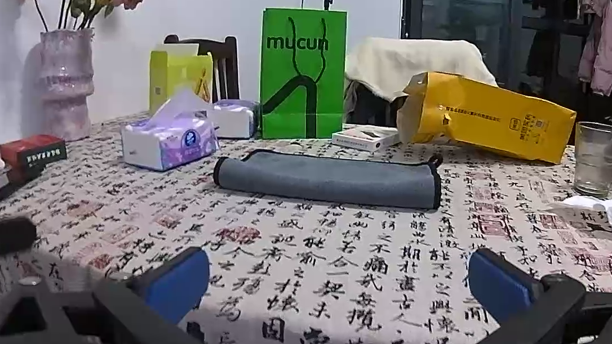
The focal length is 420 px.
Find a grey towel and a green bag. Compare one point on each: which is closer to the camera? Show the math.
Grey towel: at (265, 173), depth ≈ 53.5 cm
Green bag: at (303, 43), depth ≈ 83.8 cm
Depths: 53.5 < 83.8
Answer: grey towel
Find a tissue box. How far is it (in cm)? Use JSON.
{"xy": [153, 144], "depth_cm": 59.6}
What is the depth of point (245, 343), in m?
0.29
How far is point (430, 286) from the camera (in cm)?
33.3
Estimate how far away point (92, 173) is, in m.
0.57
